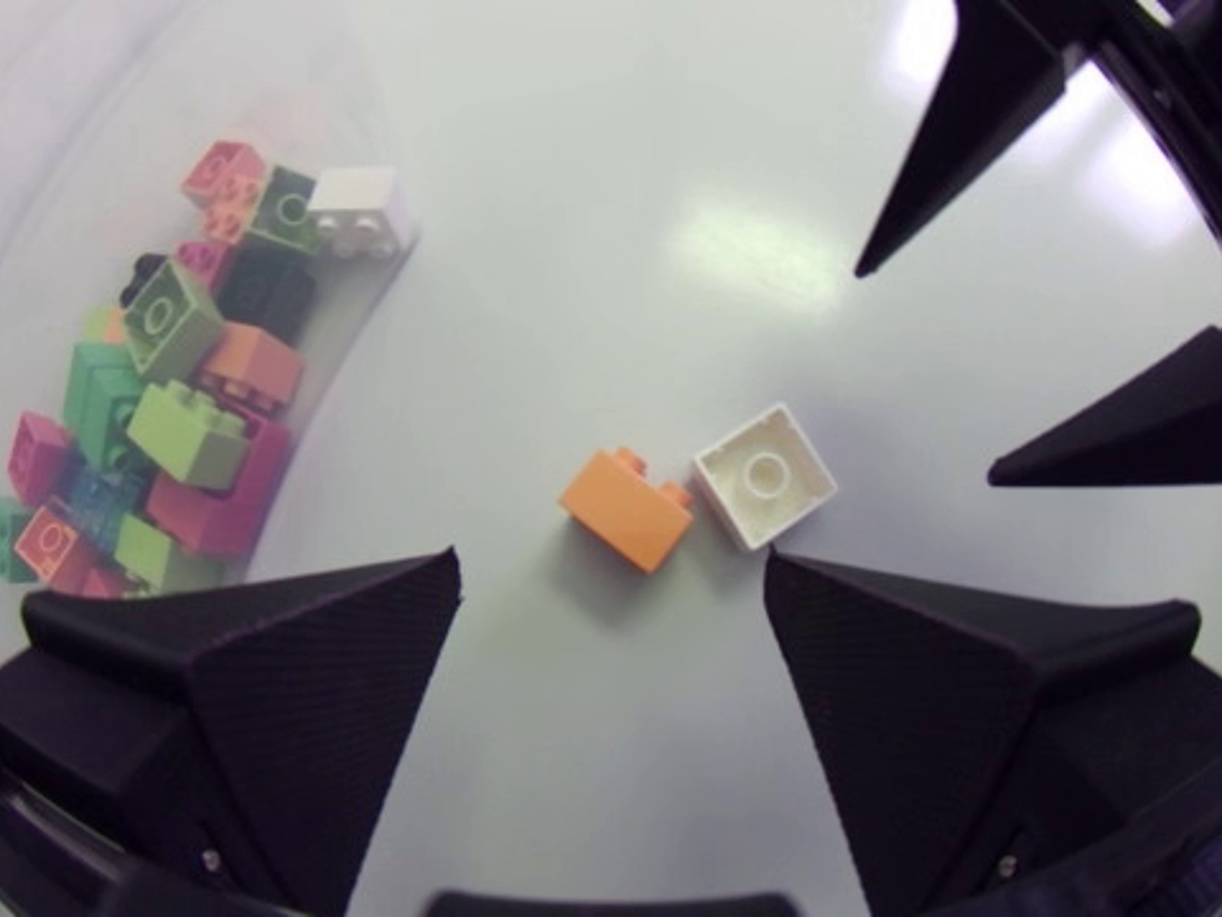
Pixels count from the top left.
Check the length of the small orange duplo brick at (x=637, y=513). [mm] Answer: Estimated 30mm.
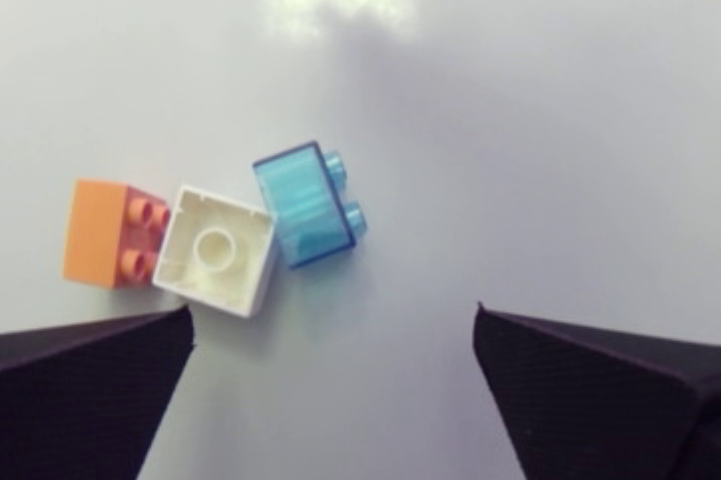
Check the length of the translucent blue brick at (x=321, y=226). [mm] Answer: Estimated 30mm.
